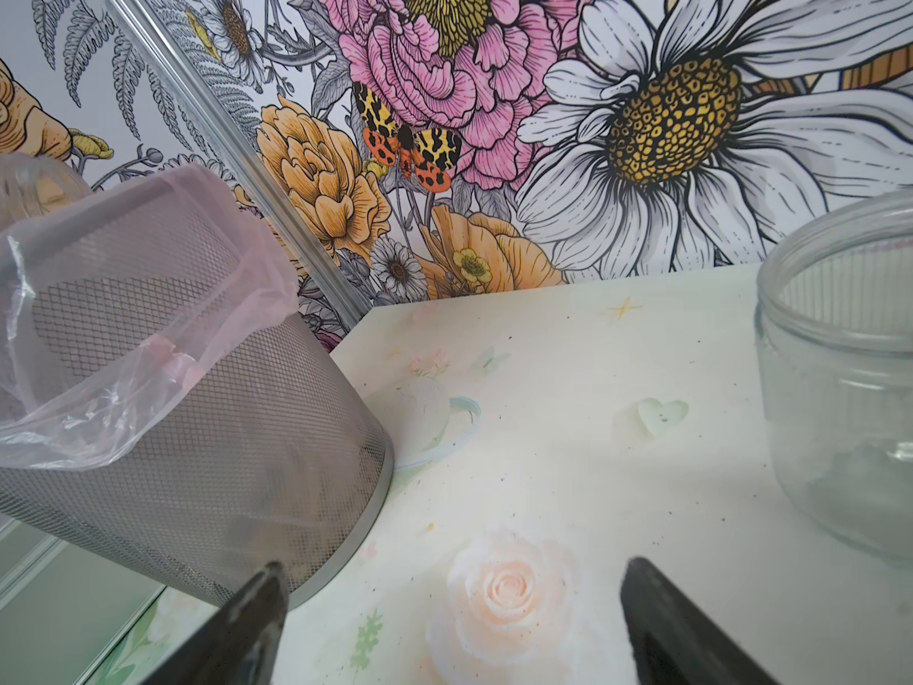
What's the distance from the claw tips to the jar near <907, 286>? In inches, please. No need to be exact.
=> 7 in
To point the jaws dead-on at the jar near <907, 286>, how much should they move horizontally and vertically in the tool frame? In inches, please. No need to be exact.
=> right: 7 in and up: 2 in
